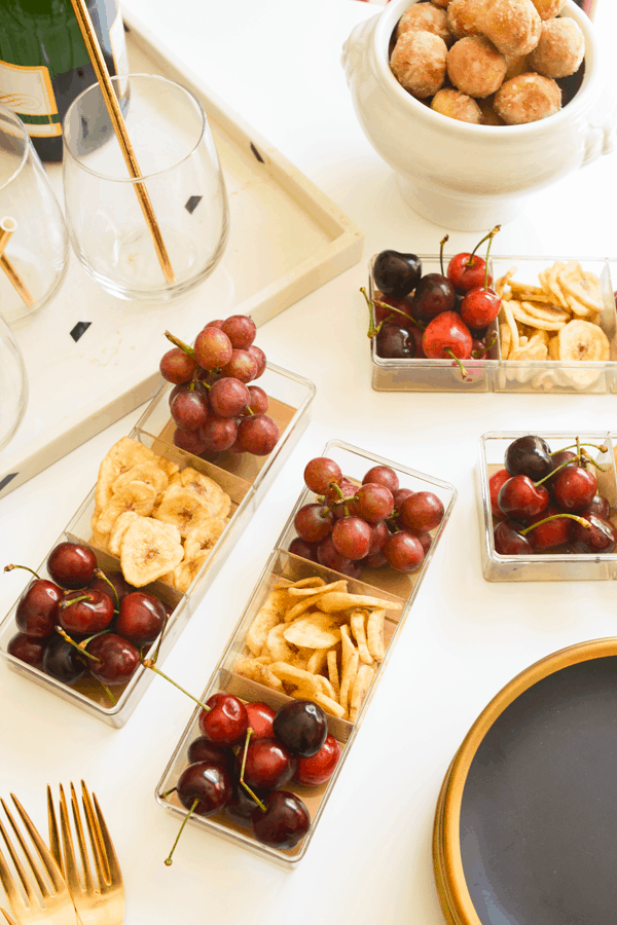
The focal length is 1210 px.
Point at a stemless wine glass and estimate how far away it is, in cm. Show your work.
Position in the image: (161, 179)
Opposite edges: (131, 76), (157, 298)
Span in pixels = √((157 - 131)² + (298 - 76)²) = 224 px
Actual span ≈ 11.2 cm
Distance from the camera = focal length × actual span / span in pixels = 1210 × 11.2 / 224 = 60.5 cm
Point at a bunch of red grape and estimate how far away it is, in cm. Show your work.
Position in the image: (363, 520)
Opposite edges: (297, 514), (435, 526)
Span in pixels = √((435 - 297)² + (526 - 514)²) = 139 px
Actual span ≈ 6.4 cm
Distance from the camera = focal length × actual span / span in pixels = 1210 × 6.4 / 139 = 55.7 cm
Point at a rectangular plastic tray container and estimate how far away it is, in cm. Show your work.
Position in the image: (276, 700)
Opposite edges: (220, 836), (396, 466)
Span in pixels = √((396 - 220)² + (836 - 466)²) = 410 px
Actual span ≈ 18.6 cm
Distance from the camera = focal length × actual span / span in pixels = 1210 × 18.6 / 410 = 54.9 cm
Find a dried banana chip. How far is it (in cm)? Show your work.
Position in the image: (118, 466)
Opposite edges: (96, 504), (138, 441)
Span in pixels = √((138 - 96)² + (504 - 441)²) = 76 px
Actual span ≈ 3.6 cm
Distance from the camera = focal length × actual span / span in pixels = 1210 × 3.6 / 76 = 57.3 cm
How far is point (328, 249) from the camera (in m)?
0.63
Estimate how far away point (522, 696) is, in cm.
50.2
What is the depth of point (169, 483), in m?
0.57
